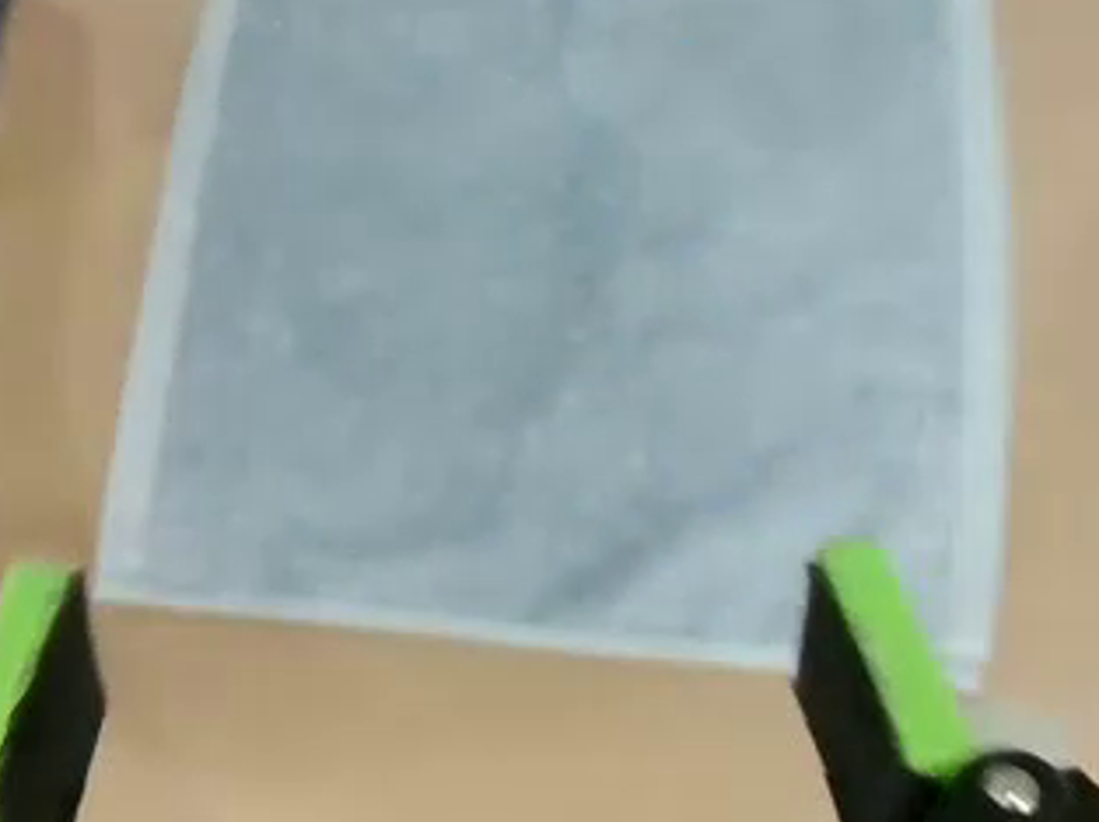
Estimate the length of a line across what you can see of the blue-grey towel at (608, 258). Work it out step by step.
Real size ≈ 34.9 cm
Edge pixels: (160, 224), (1001, 288)
Size in the image = sqrt((1001 - 160)^2 + (288 - 224)^2) = 843 px
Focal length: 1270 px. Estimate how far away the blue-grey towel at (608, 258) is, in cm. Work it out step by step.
Depth = focal length * real size / size in the image = 1270 * 34.9 / 843 = 52.6 cm
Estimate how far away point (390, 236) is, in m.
0.518
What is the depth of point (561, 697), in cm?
44.5
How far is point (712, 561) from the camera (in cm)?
45.4
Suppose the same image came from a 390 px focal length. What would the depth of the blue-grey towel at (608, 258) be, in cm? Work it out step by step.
Depth = focal length * real size / size in the image = 390 * 34.9 / 843 = 16.1 cm
